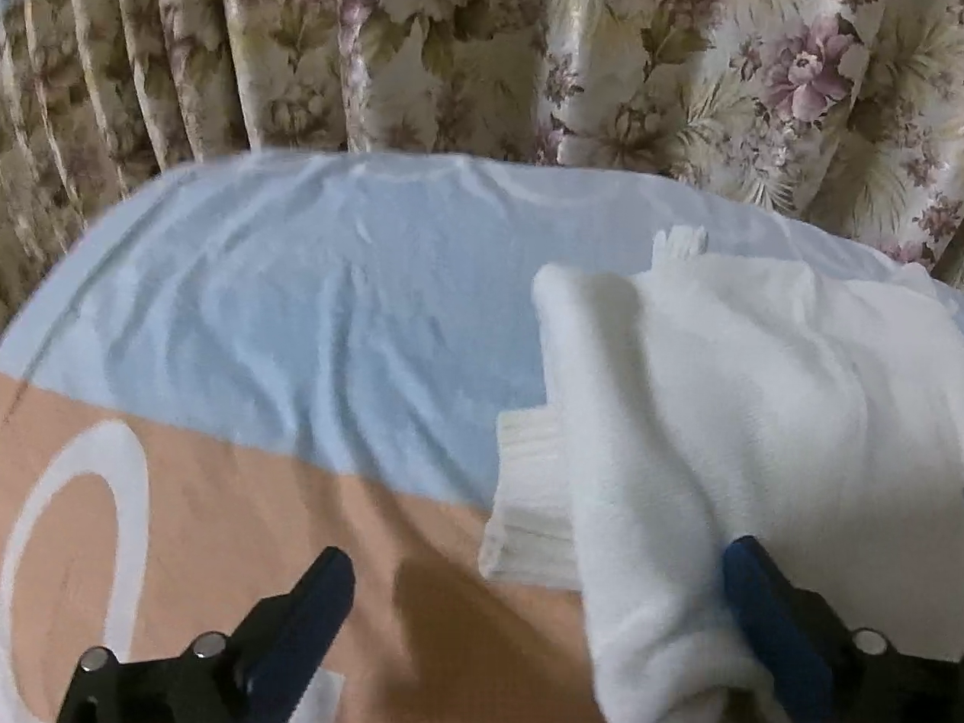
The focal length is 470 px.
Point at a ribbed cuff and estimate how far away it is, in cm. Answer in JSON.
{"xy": [529, 512], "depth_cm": 12.3}
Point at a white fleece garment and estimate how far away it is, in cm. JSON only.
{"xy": [763, 430], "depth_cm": 12.0}
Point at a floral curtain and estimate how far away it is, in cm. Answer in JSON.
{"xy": [610, 33], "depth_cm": 33.6}
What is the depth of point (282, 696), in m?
0.064
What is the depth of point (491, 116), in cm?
47.9
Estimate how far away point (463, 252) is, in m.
0.214
